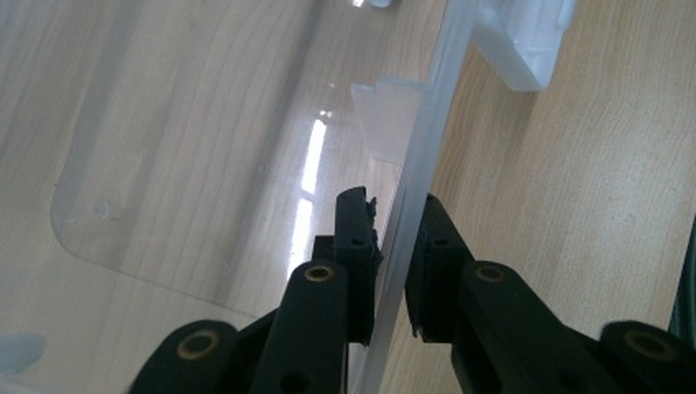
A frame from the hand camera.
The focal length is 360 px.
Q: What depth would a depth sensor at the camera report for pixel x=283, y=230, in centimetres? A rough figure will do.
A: Depth: 18 cm.
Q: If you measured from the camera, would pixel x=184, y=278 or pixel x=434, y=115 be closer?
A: Pixel x=434, y=115 is closest.
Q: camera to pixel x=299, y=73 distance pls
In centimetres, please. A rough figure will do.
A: The camera is 18 cm from pixel x=299, y=73.
